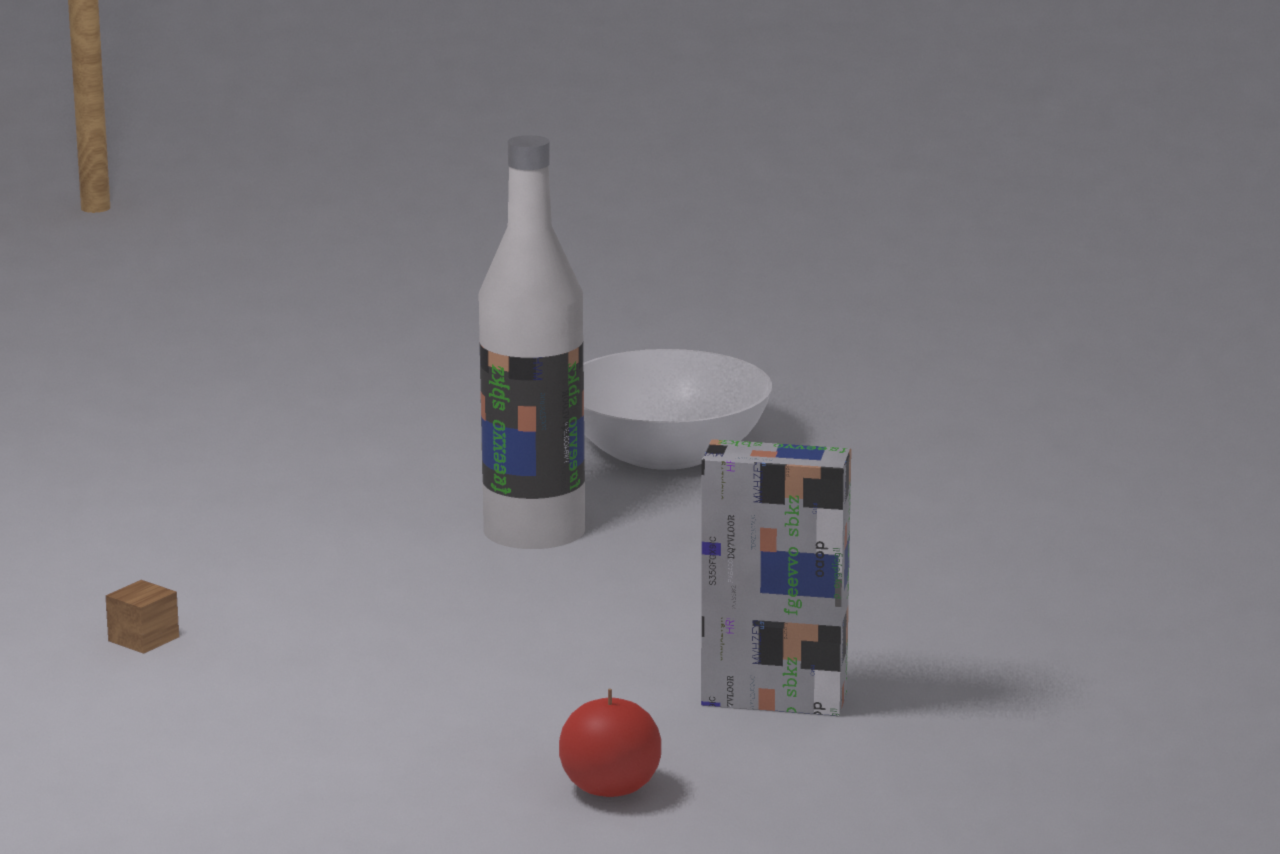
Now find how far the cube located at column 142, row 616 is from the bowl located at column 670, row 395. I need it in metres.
Around 0.57 m.

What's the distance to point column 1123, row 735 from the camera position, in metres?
Around 2.36 m.

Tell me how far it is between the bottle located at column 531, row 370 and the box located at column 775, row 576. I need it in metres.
Around 0.33 m.

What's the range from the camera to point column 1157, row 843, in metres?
Around 2.22 m.

